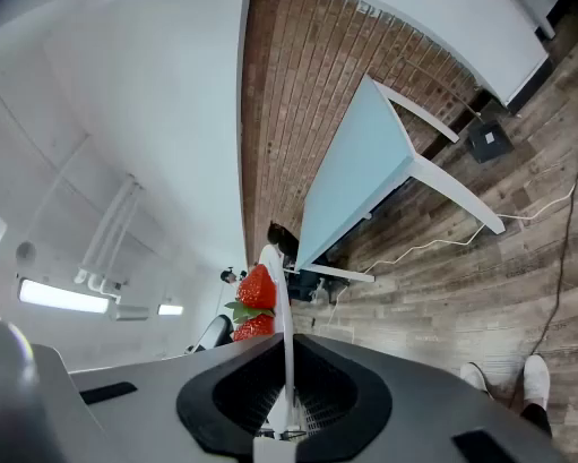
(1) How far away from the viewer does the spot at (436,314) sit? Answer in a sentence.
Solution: The estimated depth of the spot at (436,314) from the camera is 0.884 m.
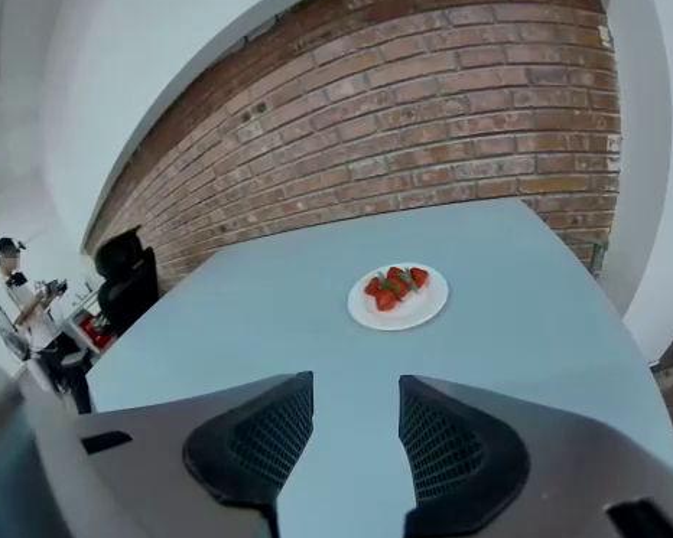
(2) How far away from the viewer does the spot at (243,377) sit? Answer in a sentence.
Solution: The estimated depth of the spot at (243,377) from the camera is 0.288 m.
